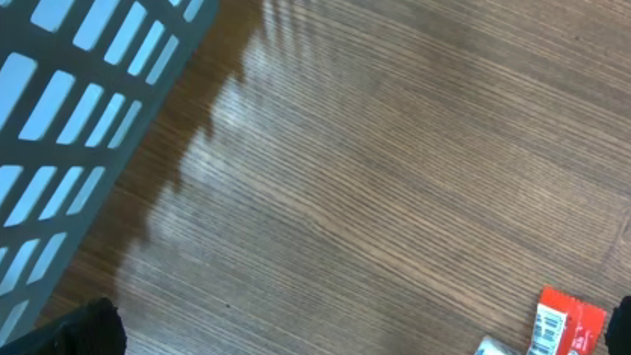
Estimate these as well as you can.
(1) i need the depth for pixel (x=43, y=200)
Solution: Depth: 21.3 centimetres.
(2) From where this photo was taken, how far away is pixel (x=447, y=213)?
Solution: I'd say 27.7 centimetres.
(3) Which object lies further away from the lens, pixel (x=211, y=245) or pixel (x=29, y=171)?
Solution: It's pixel (x=211, y=245).
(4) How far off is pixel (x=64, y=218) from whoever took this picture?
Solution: Looks like 24.2 centimetres.
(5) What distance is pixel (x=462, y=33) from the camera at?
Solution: Depth: 28.2 centimetres.
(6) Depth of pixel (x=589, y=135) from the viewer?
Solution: Depth: 27.0 centimetres.
